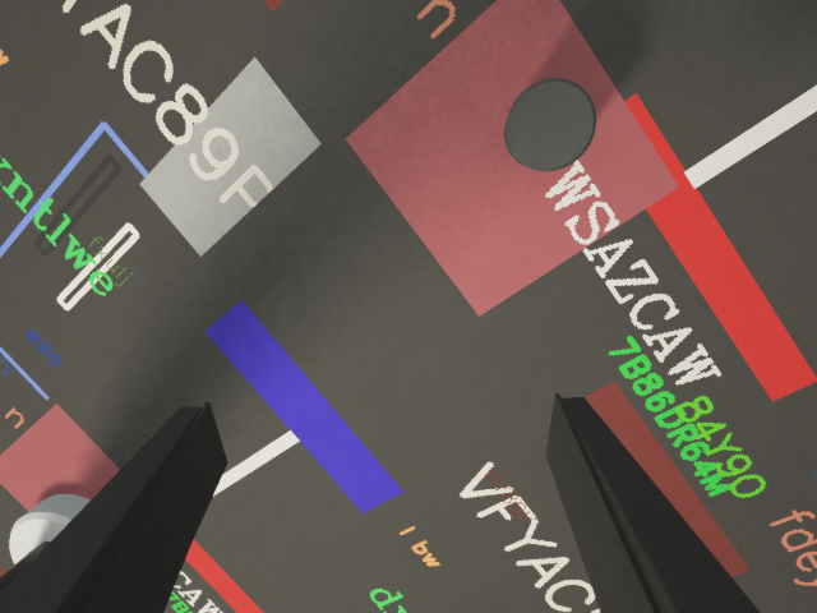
forward reach from the fingertips to the cylinder: 4 in
the spot at x=180, y=81 along-axis offset from the jaw tips: 6 in
left-right and up-down from the tool axis to the cylinder: 2 in to the right, 2 in up
Tool tip up/down in camera frame to the spot at x=797, y=14: up
Image-frame vertical shift to point the gripper at the spot at x=180, y=81: up
fingertip advance needed to reach the spot at x=95, y=289: 6 in
